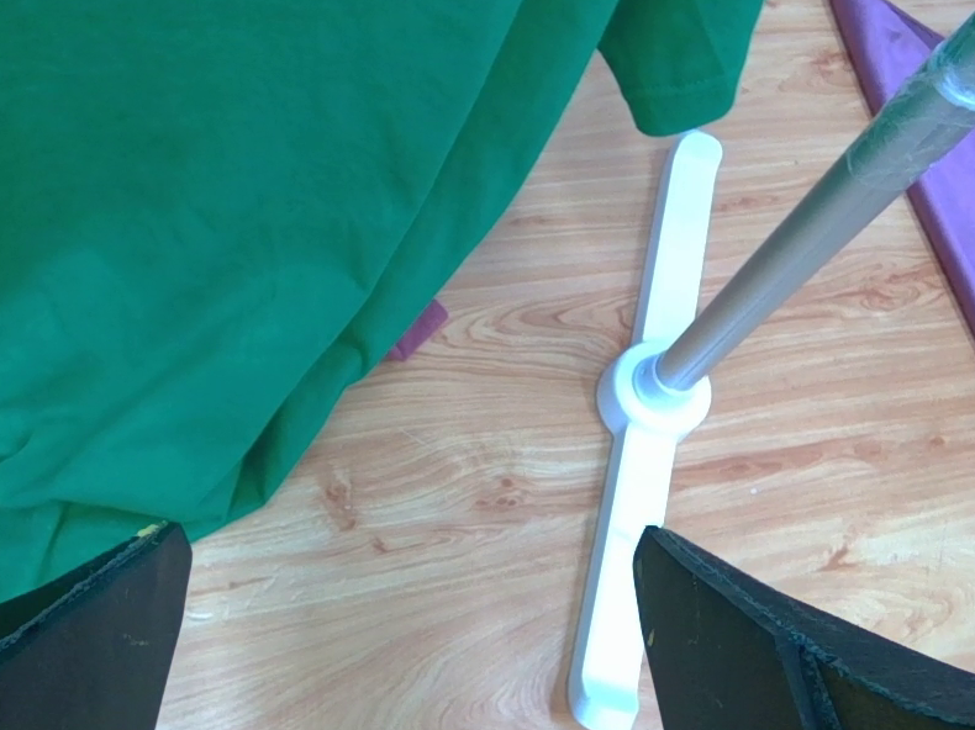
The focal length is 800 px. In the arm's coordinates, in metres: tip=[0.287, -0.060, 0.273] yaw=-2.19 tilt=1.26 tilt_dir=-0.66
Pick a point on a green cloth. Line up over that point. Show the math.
Green cloth: pixel (43, 229)
Going straight down, the gripper lands at: (347, 681)
Offset right in the picture ≈ -0.128 m
Offset up in the picture ≈ 0.151 m
Picture right, in the arm's axes = (cos(yaw), sin(yaw)) = (cos(-2.19), sin(-2.19)) = (-0.580, -0.814)
Picture up, in the arm's axes = (-sin(yaw), cos(yaw)) = (0.814, -0.580)
Move = offset right · picture right + offset up · picture up = -0.128 · (-0.580, -0.814) + 0.151 · (0.814, -0.580) = (0.197, 0.017) m
Goal = tip + move = (0.287, -0.060) + (0.197, 0.017) = (0.484, -0.043) m
Length of the move = √(0.197² + 0.017²) = 0.198 m
Lined up to begin with (within 0.02 m)? 0.198 ≥ 0.02, so no
